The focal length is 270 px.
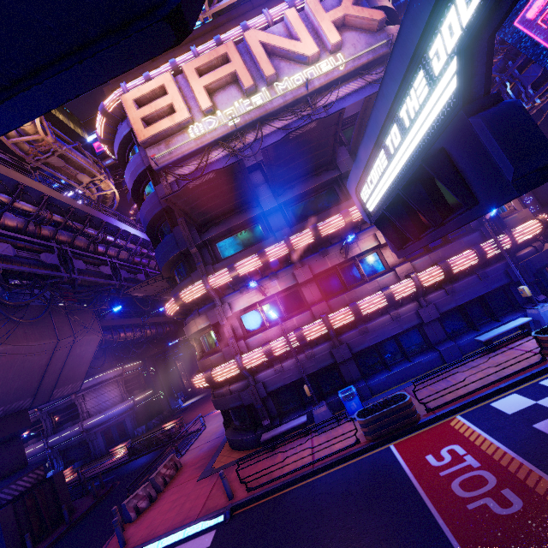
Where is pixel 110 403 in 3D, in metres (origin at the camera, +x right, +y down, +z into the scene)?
(-20.78, 16.53, 34.91)

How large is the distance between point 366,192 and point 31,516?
975 inches

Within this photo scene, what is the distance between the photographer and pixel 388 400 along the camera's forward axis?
36.2ft

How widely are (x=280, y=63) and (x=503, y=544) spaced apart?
21.1m

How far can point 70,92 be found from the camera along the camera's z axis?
154cm

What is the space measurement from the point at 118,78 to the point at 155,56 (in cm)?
2582

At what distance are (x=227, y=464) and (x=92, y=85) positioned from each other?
55.1ft

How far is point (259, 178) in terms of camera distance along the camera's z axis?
16922mm

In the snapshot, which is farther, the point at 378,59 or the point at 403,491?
the point at 378,59

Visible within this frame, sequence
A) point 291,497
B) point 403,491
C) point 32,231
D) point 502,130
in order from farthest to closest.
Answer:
point 32,231 > point 291,497 > point 403,491 > point 502,130

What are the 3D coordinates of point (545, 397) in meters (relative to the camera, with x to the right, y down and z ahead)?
(8.62, 3.94, 8.72)

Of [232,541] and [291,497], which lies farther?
[291,497]

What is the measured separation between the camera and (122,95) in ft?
53.4

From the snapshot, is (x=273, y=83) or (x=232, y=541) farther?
(x=273, y=83)

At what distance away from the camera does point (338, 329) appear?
1433 centimetres

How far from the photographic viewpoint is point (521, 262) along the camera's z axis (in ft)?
46.2

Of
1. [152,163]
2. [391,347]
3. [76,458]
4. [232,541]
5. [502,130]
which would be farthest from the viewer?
[76,458]

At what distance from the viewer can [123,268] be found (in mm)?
25594

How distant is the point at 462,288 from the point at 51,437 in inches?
1782

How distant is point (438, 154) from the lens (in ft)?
7.90

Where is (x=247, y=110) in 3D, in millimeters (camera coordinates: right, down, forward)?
(-1573, -9561, 15977)

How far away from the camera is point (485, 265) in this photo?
48.0ft

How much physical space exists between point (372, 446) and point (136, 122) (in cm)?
1998
